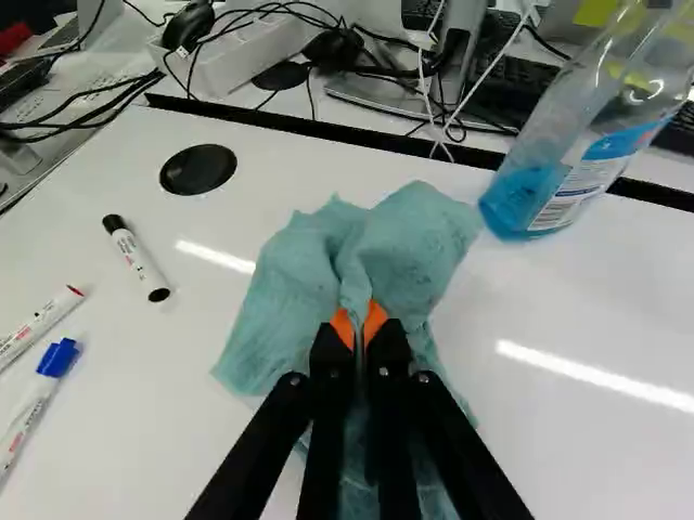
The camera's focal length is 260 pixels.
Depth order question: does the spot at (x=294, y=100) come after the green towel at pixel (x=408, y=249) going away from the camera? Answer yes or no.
Yes.
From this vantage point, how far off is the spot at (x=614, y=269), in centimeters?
About 23.1cm.
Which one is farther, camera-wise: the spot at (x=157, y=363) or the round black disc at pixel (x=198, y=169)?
The round black disc at pixel (x=198, y=169).
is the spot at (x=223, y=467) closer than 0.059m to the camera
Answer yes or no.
No.
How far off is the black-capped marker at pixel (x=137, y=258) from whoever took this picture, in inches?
About 8.9in.
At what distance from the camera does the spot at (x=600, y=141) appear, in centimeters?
About 15.7cm.
